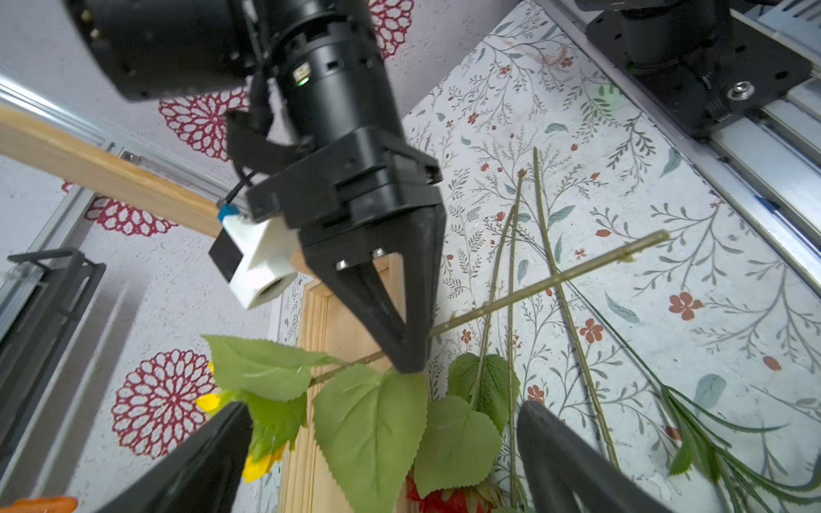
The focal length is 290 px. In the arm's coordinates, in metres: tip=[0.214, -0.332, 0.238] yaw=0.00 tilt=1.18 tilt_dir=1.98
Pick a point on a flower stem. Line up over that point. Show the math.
Flower stem: pixel (543, 227)
Going straight down, the gripper lands at: (585, 429)
Error right in the image ≈ 0.018 m, ignoring height (the point only appears left of the landing spot because of the viewpoint)
Error up in the image ≈ 0.179 m
Image right, in the arm's axes = (cos(yaw), sin(yaw)) = (cos(0.00), sin(0.00)) = (1.000, 0.000)
Image up, in the arm's axes = (-sin(yaw), cos(yaw)) = (0.000, 1.000)
Move = error right × image right + error up × image up = 0.018 × (1.000, 0.000) + 0.179 × (0.000, 1.000) = (0.018, 0.179) m
New position = tip + move = (0.214, -0.332) + (0.018, 0.179) = (0.232, -0.153) m
Distance to move = √(0.018² + 0.179²) = 0.180 m
Lined up already (within 0.02 m)? 0.180 ≥ 0.02, so no
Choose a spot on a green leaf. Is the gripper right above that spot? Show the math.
Green leaf: pixel (369, 419)
Going straight down, the gripper lands at: (585, 429)
Error right in the image ≈ -0.056 m
Error up in the image ≈ 0.003 m
Image right, in the arm's axes = (cos(yaw), sin(yaw)) = (cos(0.00), sin(0.00)) = (1.000, 0.000)
Image up, in the arm's axes = (-sin(yaw), cos(yaw)) = (0.000, 1.000)
Move = error right × image right + error up × image up = -0.056 × (1.000, 0.000) + 0.003 × (0.000, 1.000) = (-0.056, 0.003) m
New position = tip + move = (0.214, -0.332) + (-0.056, 0.003) = (0.158, -0.329) m
Distance to move = √((-0.056)² + 0.003²) = 0.056 m
Lined up (within 0.02 m)? 0.056 ≥ 0.02, so no
